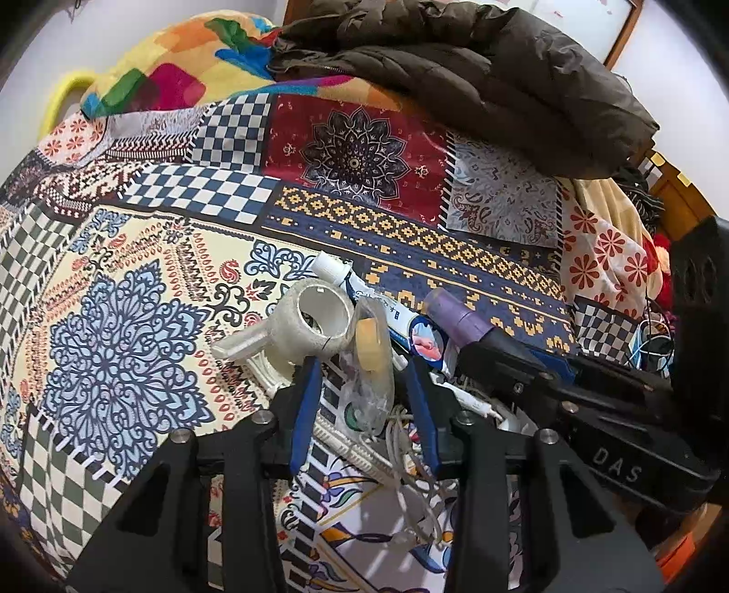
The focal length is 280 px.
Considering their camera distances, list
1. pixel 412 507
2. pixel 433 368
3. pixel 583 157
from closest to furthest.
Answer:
pixel 412 507
pixel 433 368
pixel 583 157

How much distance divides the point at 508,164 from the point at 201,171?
31.7 cm

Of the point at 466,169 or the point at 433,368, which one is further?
the point at 466,169

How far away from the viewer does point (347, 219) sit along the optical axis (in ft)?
0.658

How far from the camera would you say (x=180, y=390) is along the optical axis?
0.112m

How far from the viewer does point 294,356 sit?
0.122m

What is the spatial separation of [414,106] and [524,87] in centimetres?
12.3

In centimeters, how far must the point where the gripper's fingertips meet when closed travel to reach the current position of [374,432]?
3.4

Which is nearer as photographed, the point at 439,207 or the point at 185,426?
the point at 185,426

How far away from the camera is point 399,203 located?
0.286m

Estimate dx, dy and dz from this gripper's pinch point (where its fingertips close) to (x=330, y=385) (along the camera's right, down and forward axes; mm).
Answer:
(-17, 11, 4)

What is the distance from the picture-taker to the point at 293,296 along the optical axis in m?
0.120

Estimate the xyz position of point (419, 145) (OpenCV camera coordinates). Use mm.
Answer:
(59, -158, 264)

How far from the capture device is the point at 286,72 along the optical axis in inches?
12.35

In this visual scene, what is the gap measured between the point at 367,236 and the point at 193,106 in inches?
14.07

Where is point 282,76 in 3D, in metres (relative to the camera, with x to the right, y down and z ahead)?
(-0.127, -0.337, 0.323)

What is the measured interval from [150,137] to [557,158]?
20.84 inches

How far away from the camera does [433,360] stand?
152 millimetres

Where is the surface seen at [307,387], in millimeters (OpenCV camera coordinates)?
(-21, 34, 95)

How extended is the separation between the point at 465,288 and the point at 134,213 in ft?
0.874

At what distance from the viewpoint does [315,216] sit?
7.66 inches

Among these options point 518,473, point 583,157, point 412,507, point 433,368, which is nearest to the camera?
point 518,473

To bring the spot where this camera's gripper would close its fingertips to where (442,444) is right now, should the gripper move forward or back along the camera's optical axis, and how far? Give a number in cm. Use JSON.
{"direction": "back", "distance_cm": 6.1}

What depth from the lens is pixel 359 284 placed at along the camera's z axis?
15.7 centimetres

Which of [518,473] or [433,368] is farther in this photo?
[433,368]

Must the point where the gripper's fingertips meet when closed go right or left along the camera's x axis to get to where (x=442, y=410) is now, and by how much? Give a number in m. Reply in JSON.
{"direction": "right", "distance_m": 0.025}
